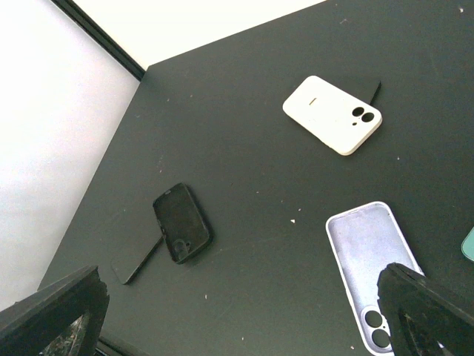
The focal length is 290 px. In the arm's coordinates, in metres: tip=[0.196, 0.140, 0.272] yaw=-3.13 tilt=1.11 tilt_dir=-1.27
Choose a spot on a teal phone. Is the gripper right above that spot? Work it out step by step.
Teal phone: at (468, 245)
Where the gripper would land: (375, 337)
Gap right in the image ≈ 0.104 m
Gap up in the image ≈ 0.075 m
Image right, in the arm's axes = (cos(yaw), sin(yaw)) = (cos(-3.13), sin(-3.13)) = (-1.000, -0.012)
Image up, in the arm's axes = (-sin(yaw), cos(yaw)) = (0.012, -1.000)
Move = gap right × image right + gap up × image up = 0.104 × (-1.000, -0.012) + 0.075 × (0.012, -1.000) = (-0.103, -0.076) m
New position = tip + move = (0.196, 0.140) + (-0.103, -0.076) = (0.093, 0.064) m
Length of the move = √((-0.103)² + (-0.076)²) = 0.128 m
Lined up (within 0.02 m)? 0.128 ≥ 0.02, so no
